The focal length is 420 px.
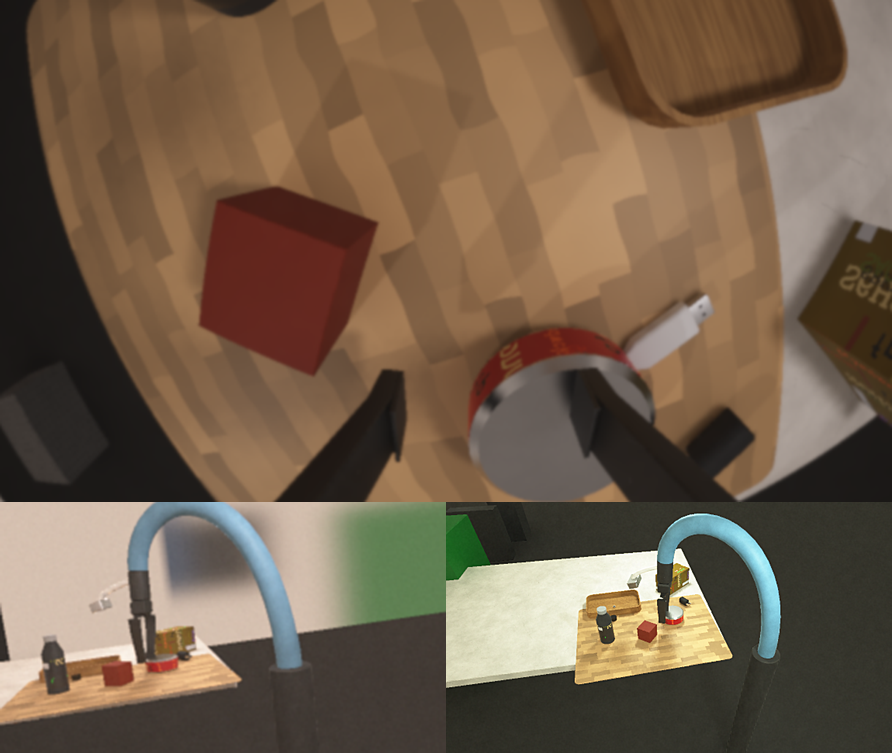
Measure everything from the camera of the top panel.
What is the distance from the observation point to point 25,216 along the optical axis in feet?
3.018

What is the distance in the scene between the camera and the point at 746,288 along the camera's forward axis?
6.86 inches

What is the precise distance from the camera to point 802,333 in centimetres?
17.9

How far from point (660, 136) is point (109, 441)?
187.4cm

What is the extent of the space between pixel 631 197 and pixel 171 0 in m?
0.245

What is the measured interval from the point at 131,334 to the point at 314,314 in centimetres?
16.4

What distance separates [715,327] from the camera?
0.180 m

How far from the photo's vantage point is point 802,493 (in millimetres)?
1055

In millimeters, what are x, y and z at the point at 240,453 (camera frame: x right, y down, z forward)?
(-128, 123, 214)

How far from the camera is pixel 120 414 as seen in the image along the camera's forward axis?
1.077m

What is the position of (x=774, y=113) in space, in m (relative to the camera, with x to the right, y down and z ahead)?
(0.162, -0.070, 0.152)

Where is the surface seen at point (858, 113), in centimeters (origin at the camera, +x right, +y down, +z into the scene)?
(23.9, -8.3, 14.5)

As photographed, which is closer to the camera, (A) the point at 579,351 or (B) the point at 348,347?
(A) the point at 579,351

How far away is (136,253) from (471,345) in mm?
188

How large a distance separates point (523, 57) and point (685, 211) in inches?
3.91

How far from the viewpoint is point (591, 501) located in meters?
0.210

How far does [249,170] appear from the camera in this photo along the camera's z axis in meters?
0.173

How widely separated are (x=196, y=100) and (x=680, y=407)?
0.974 ft

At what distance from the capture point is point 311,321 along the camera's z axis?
0.134 meters
